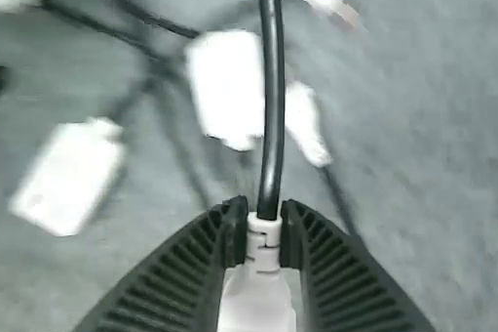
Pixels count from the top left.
To keep a napkin apart from the white plug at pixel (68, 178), which side of the photo, left or right, should it be placed on? right
Which half of the photo should I crop off to keep the white plug, left or right? right
